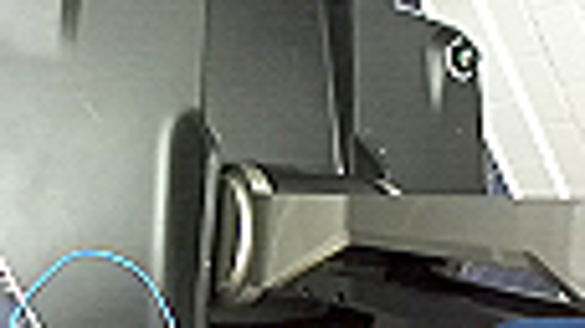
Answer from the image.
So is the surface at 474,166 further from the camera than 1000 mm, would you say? No
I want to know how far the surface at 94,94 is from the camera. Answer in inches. Around 15.7 in
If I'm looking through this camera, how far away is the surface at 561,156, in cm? Around 92.8 cm
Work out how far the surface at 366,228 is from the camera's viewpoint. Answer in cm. Around 27.1 cm
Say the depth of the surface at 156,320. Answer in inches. Around 15.3 in
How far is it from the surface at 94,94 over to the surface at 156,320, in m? Around 0.210 m
